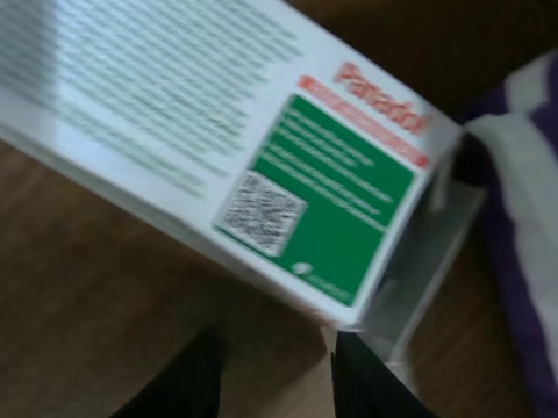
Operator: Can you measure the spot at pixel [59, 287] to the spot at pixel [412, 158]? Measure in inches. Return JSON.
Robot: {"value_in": 3.5}
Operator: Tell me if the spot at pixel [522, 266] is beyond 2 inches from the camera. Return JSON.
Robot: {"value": true}
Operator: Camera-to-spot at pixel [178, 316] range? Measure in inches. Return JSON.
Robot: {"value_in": 3.8}
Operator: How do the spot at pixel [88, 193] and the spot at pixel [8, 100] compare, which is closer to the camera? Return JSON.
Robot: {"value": "spot at pixel [8, 100]"}
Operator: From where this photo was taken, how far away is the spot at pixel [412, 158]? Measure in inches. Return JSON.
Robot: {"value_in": 3.3}
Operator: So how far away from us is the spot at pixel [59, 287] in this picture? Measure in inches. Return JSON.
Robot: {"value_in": 3.7}
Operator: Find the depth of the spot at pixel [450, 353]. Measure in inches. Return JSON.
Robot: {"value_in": 4.3}
